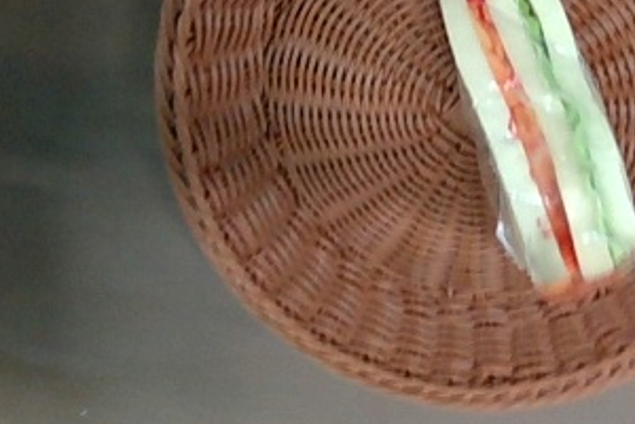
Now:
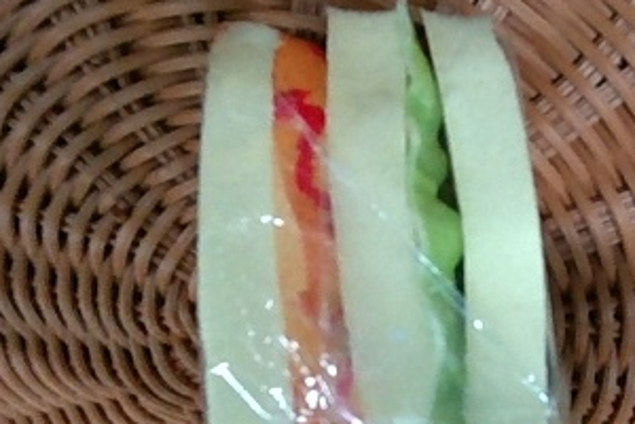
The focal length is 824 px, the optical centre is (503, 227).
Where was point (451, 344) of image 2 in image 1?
[544, 53]
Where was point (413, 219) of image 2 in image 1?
[522, 20]
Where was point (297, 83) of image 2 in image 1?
out of view
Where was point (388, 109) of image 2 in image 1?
out of view
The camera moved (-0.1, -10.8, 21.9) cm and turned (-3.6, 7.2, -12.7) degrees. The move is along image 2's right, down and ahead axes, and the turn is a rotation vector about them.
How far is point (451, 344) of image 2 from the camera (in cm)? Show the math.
Same point in image 1: (544, 53)
Lens distortion: small
Without the rotation = (544, 53) rotated by (3.6, -7.2, 12.7) degrees = (485, 1)
Disparity in y = 1 - 344 = -343 px
Pixels from centre = 1 - 227 = -226 px
Depth = (focal length * move down - pixels from centre * move ahead) / disparity = (824 * (-10.8) - (-226) * 21.9) / (-343) = (-8899.2 - (-4949.4)) / (-343) = -3949.8 / (-343) = 11.5 cm
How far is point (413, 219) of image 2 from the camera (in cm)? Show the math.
Same point in image 1: (522, 20)
Lens distortion: small
Without the rotation = (522, 20) rotated by (3.6, -7.2, 12.7) degrees = (470, -38)
Disparity in y = -38 - 219 = -257 px
Pixels from centre = -38 - 227 = -265 px
Depth = (focal length * move down - pixels from centre * move ahead) / disparity = (824 * (-10.8) - (-265) * 21.9) / (-257) = (-8899.2 - (-5803.5)) / (-257) = -3095.7 / (-257) = 12.0 cm
